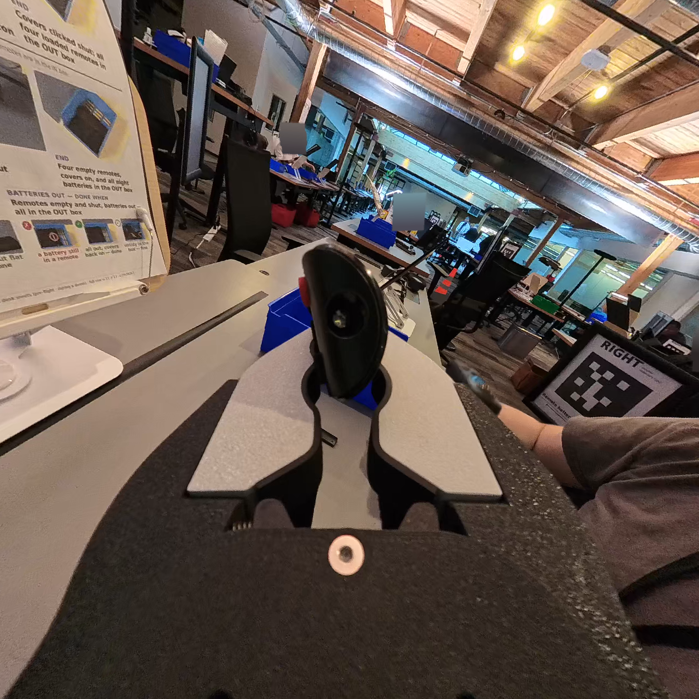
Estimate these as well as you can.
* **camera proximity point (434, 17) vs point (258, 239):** point (258, 239)
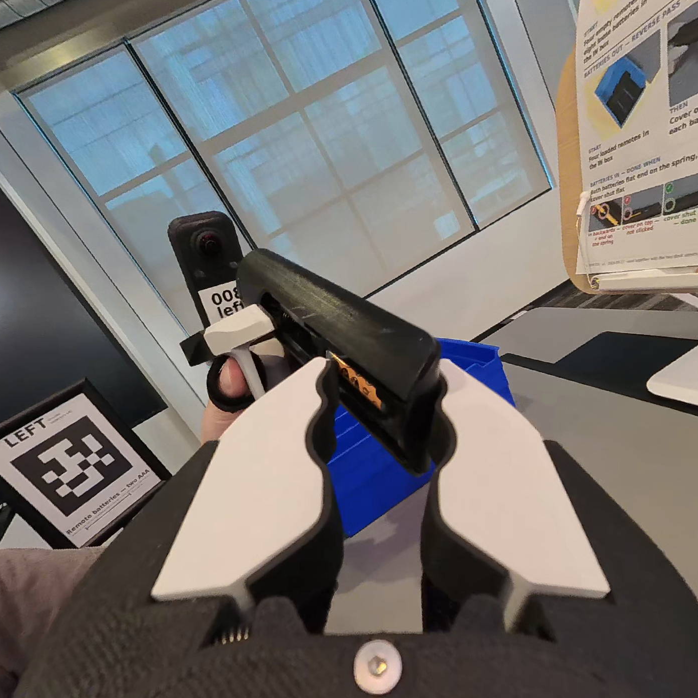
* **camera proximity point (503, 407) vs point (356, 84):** point (503, 407)
